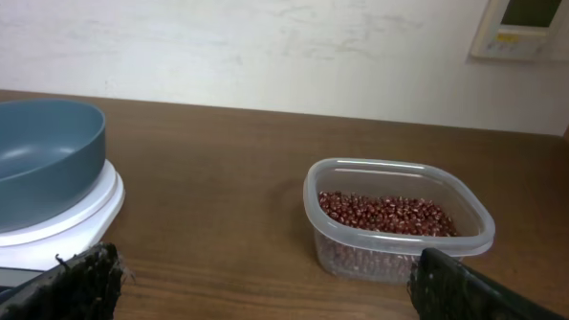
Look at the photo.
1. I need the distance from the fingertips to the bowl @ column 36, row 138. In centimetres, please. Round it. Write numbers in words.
Thirty-eight centimetres.
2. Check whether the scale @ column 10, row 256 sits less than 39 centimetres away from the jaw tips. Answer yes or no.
Yes.
